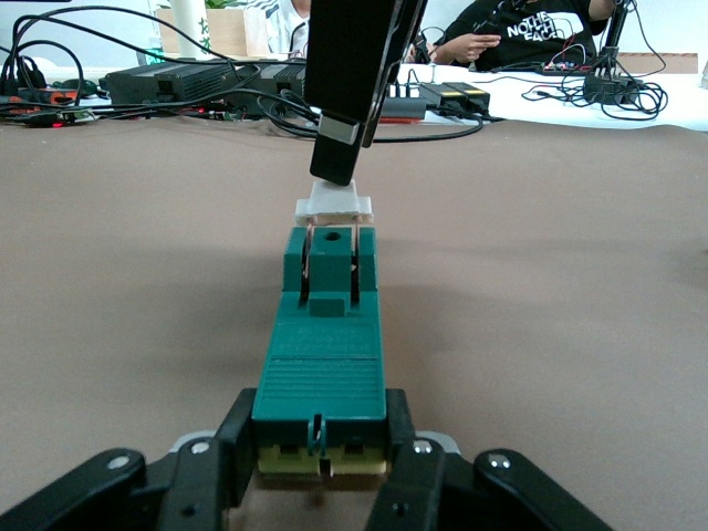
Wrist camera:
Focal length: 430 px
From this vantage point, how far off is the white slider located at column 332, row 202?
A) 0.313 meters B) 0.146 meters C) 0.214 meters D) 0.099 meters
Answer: C
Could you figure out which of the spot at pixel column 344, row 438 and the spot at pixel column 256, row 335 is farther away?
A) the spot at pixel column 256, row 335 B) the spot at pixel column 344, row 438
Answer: A
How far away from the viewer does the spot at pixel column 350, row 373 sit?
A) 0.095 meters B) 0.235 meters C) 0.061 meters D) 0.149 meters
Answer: D
